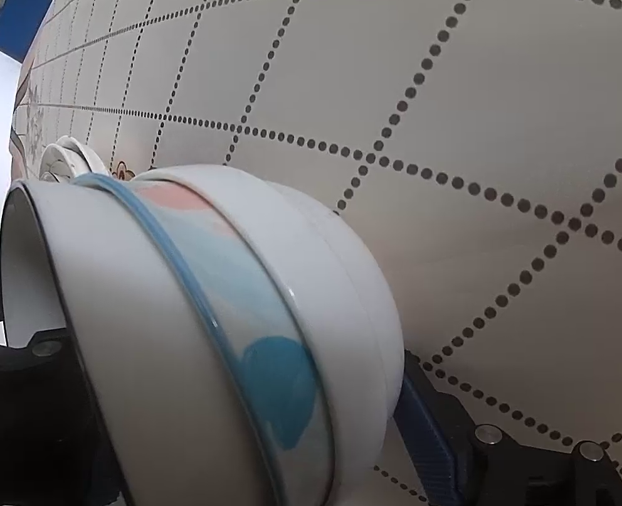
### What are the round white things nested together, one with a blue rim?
stacked bowls

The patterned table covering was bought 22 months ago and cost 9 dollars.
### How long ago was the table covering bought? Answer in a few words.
22 months ago

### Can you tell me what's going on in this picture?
A stack of bowls sits between the dark jaws of a gripper, over a pale surface patterned with dotted lines.

### what depth is the spot at [589, 277] at
(in centimetres) A rough figure will do. Write numbers in words.
eight centimetres

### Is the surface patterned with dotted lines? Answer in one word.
Yes

